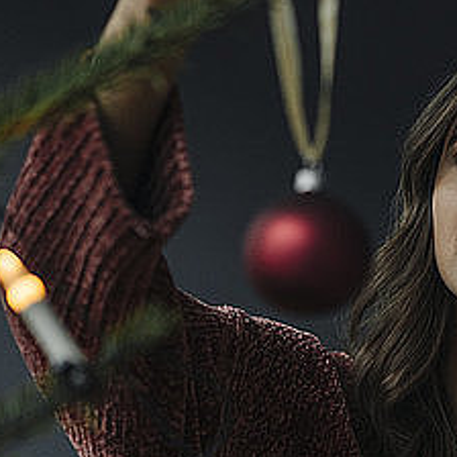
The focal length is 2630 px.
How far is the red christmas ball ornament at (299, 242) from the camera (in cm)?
139.9
